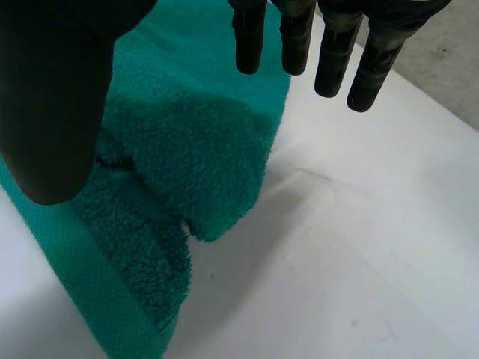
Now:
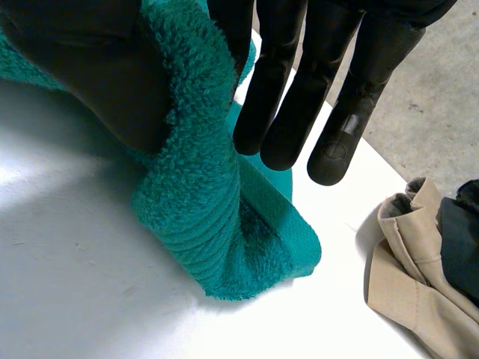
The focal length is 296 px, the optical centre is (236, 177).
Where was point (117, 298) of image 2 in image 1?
[348, 327]
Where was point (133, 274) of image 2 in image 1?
[351, 309]
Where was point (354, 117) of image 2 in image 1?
moved
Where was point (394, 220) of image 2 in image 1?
out of view
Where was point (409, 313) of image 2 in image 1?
out of view
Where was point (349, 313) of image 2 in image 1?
out of view
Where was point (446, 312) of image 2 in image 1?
out of view
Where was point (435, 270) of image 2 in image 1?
out of view
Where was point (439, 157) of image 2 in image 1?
out of view
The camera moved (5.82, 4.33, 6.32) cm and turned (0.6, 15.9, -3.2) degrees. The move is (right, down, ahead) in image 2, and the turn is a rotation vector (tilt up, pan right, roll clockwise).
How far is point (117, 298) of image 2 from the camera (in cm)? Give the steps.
Same point in image 1: (348, 327)
Lens distortion: small
Without the rotation = (348, 327) rotated by (-0.6, -15.9, 3.2) degrees = (253, 326)
Parallax in x = 253 - 117 = 136 px
Pixels from centre = 253 - 236 = 17 px
Depth = (focal length × move right - pixels from centre × move ahead) / parallax = (296 × 5.82 - 17 × 6.32) / 136 = (1722.72 - 107.44) / 136 = 1615.28 / 136 = 11.9 cm
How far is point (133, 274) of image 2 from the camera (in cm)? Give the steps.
Same point in image 1: (351, 309)
Lens distortion: small
Without the rotation = (351, 309) rotated by (-0.6, -15.9, 3.2) degrees = (257, 308)
Parallax in x = 257 - 133 = 124 px
Pixels from centre = 257 - 236 = 21 px
Depth = (focal length × move right - pixels from centre × move ahead) / parallax = (296 × 5.82 - 21 × 6.32) / 124 = (1722.72 - 132.72) / 124 = 1590 / 124 = 12.8 cm
